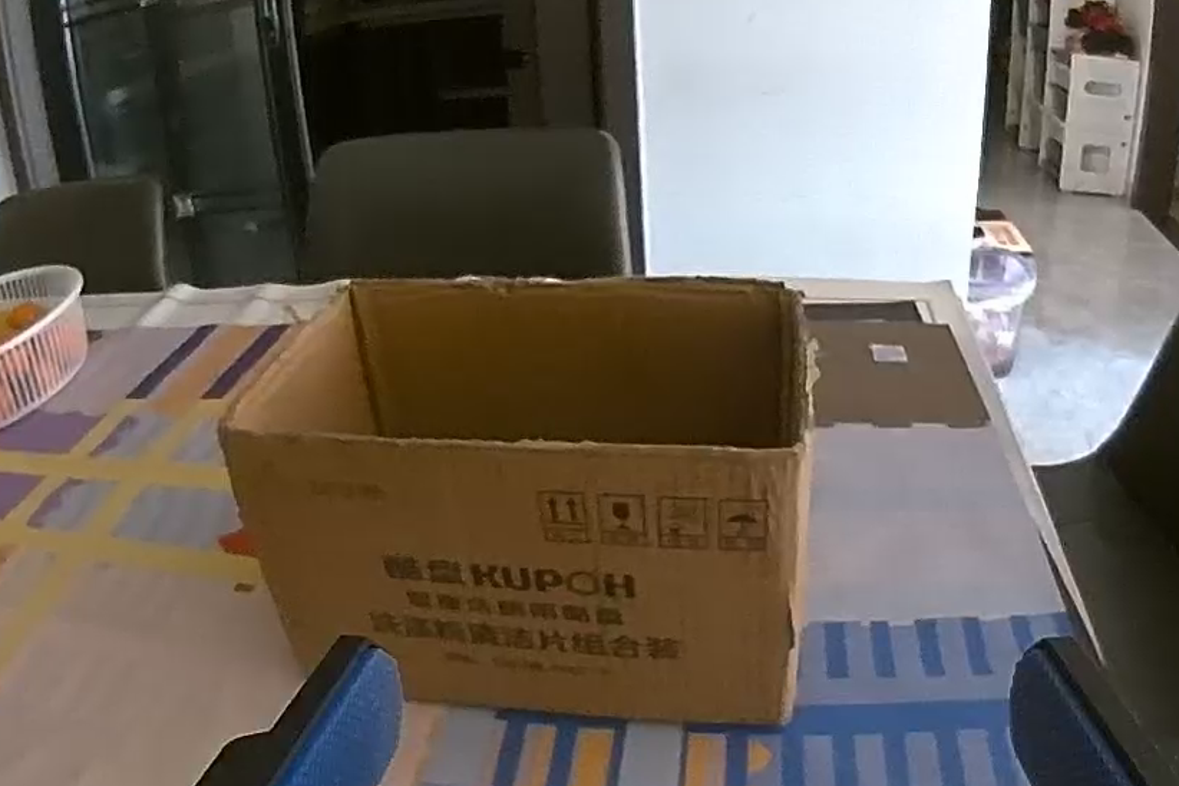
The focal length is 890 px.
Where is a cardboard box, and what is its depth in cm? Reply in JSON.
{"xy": [545, 492], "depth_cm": 30.6}
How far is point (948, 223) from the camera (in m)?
1.529
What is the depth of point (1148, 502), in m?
0.814
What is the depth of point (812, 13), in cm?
135.7
